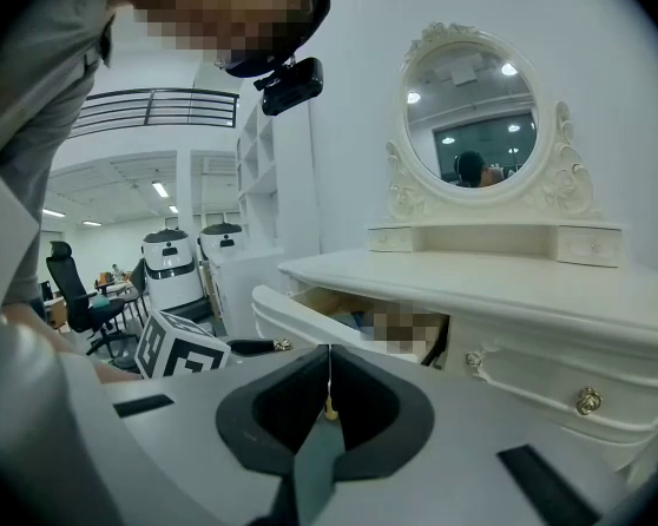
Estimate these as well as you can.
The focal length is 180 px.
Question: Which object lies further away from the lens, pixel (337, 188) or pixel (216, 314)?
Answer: pixel (216, 314)

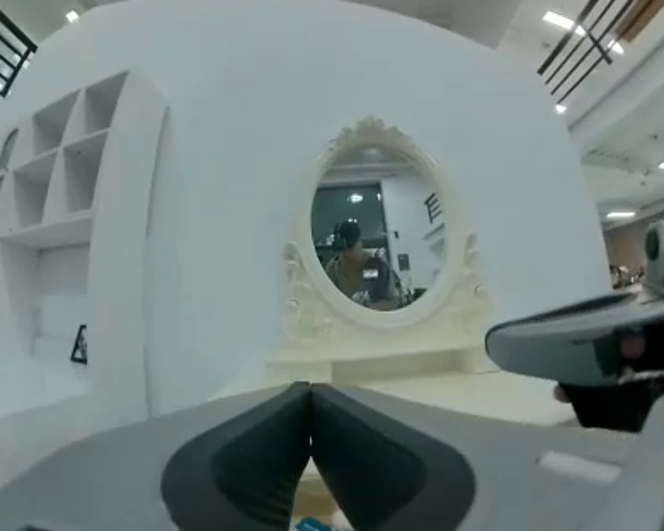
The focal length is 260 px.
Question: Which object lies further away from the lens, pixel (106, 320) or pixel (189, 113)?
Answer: pixel (189, 113)

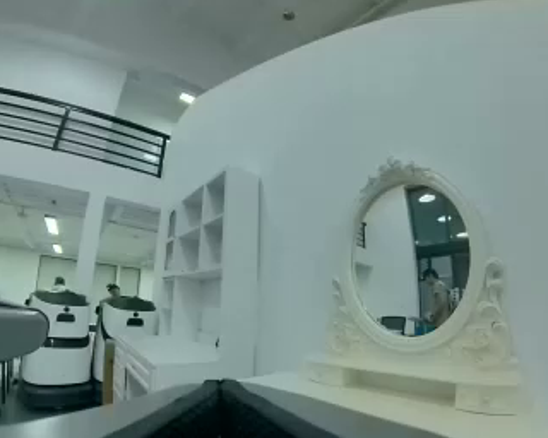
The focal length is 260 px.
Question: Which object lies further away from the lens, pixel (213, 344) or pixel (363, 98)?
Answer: pixel (213, 344)

